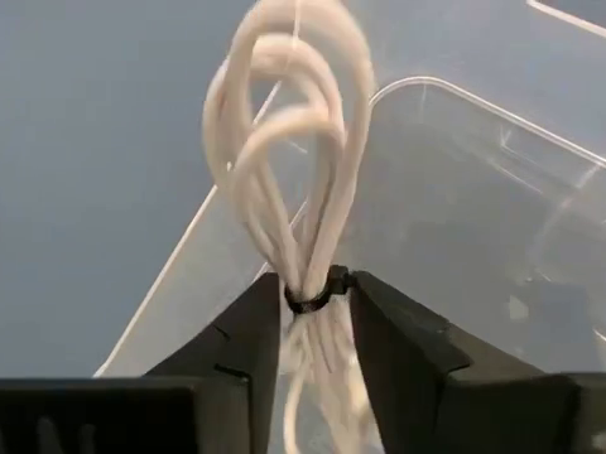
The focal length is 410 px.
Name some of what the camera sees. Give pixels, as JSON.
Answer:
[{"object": "clear bin", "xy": [515, 215]}, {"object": "dark tie", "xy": [309, 302]}]

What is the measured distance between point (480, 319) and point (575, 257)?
0.114 ft

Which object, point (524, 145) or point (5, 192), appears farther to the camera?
point (5, 192)

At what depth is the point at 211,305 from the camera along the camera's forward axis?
0.169 m

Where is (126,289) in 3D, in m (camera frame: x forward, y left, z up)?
(0.180, 0.079, -0.028)

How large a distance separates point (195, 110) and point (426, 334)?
14.3 cm

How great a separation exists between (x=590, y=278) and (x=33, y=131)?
247 mm

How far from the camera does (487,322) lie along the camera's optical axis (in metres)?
0.138

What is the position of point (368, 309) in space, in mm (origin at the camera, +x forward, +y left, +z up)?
(91, -14, -18)

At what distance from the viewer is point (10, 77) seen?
0.689 ft

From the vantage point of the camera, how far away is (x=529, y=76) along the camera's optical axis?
0.139 metres

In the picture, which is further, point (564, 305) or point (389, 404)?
point (564, 305)

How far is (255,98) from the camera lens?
0.175 meters

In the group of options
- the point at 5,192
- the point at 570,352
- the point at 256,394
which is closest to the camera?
the point at 256,394

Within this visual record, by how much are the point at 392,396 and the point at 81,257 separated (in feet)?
0.539

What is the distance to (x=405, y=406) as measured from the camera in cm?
7.3

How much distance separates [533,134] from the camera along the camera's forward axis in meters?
0.138

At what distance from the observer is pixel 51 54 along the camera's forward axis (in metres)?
0.203
